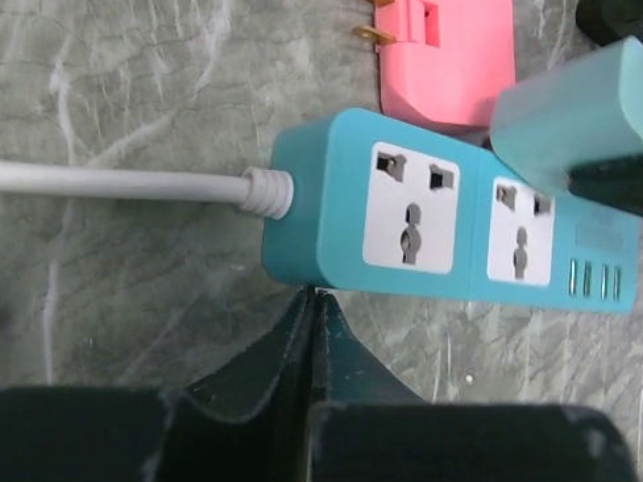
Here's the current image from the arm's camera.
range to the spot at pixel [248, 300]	0.152 metres
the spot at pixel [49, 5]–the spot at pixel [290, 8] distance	0.068 metres
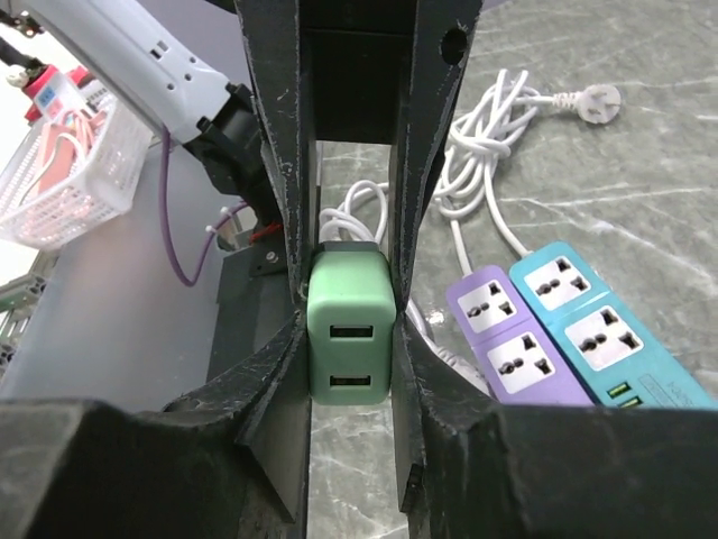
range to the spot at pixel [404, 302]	0.142 metres
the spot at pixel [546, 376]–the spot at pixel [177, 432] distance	0.274 metres
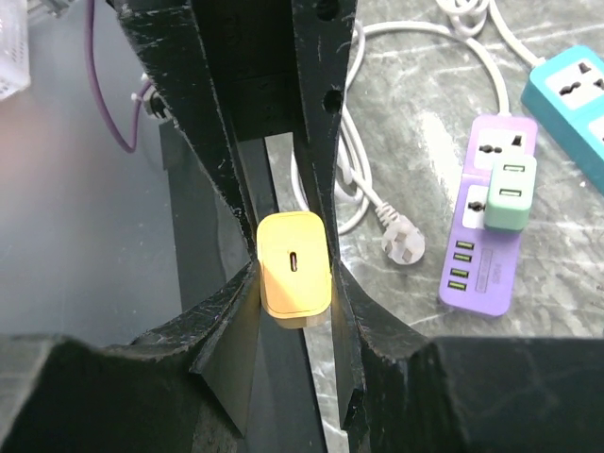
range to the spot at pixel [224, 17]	0.123 metres
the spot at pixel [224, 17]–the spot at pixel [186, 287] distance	0.303 metres
